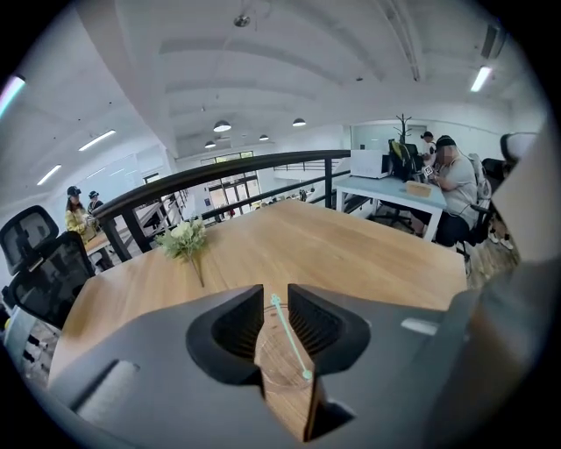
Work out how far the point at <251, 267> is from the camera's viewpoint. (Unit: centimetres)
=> About 31.3 centimetres.
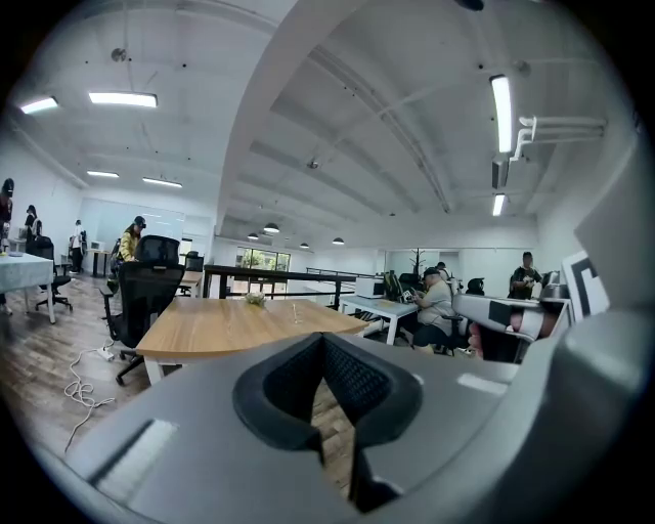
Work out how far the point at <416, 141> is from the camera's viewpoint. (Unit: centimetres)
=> About 208.6 centimetres.
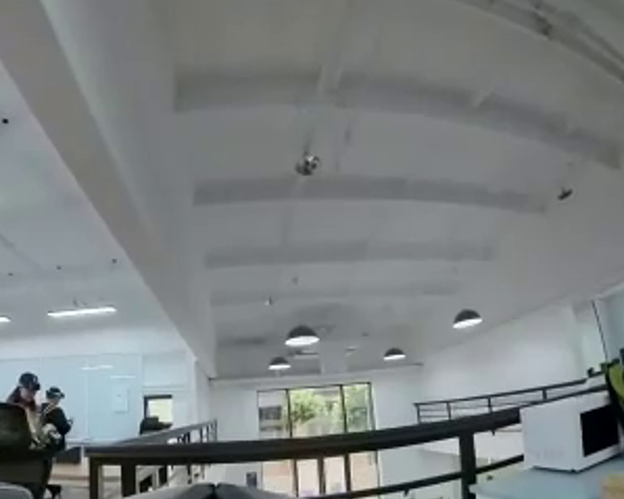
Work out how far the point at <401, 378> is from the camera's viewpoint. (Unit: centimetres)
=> About 733.5 centimetres.
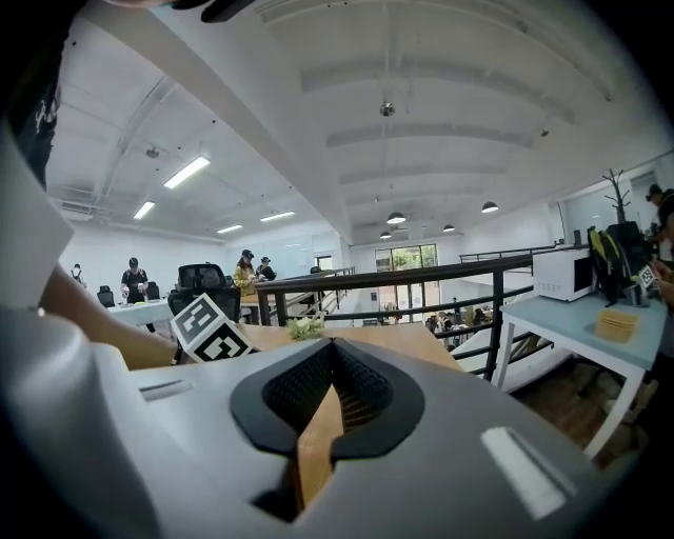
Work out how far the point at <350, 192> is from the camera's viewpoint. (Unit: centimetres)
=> About 506.6 centimetres.
